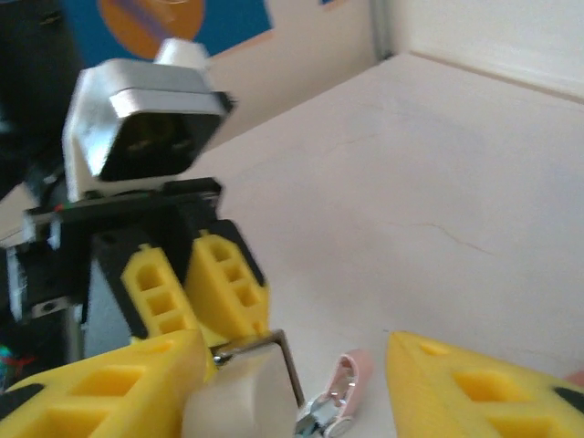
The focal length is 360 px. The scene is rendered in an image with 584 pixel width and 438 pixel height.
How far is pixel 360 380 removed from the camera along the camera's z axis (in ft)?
0.843

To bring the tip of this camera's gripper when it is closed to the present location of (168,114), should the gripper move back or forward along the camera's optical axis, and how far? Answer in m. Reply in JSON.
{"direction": "forward", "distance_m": 0.027}

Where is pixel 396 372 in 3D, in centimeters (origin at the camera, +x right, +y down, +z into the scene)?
(2.6, 3.7, 8.6)

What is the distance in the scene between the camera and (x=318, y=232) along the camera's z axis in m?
0.451

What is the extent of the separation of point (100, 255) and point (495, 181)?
0.442 metres

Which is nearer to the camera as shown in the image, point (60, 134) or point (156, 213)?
point (156, 213)

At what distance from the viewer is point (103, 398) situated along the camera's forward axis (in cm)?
6.0

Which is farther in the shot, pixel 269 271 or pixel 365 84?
pixel 365 84

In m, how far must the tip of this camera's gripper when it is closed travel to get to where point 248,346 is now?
0.034

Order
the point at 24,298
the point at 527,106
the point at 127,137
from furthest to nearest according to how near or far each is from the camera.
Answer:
the point at 527,106, the point at 24,298, the point at 127,137

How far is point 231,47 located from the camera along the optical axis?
26.62 inches

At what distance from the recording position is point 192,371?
0.084 m

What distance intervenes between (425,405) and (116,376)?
61 mm

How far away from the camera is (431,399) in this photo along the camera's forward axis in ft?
0.216

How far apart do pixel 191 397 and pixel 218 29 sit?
0.692m

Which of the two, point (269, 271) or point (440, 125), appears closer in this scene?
point (269, 271)

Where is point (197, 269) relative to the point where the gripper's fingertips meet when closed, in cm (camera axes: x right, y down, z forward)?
(-4.4, -1.0, 7.1)

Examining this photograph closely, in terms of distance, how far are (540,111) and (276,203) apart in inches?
15.56

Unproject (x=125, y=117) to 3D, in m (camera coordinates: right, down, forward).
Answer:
(-0.052, -0.032, 0.112)

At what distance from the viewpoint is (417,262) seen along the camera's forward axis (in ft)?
1.251

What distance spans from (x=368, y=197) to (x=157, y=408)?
431 mm

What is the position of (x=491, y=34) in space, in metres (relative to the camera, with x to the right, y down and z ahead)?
(0.335, -0.308, 0.592)

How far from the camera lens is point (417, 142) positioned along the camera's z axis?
1.729ft

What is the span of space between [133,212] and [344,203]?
35.0 cm

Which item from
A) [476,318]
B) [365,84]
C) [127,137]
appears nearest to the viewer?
[127,137]

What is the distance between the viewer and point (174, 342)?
81 millimetres

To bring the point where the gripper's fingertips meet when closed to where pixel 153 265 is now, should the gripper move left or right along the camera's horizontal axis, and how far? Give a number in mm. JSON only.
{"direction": "left", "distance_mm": 55}
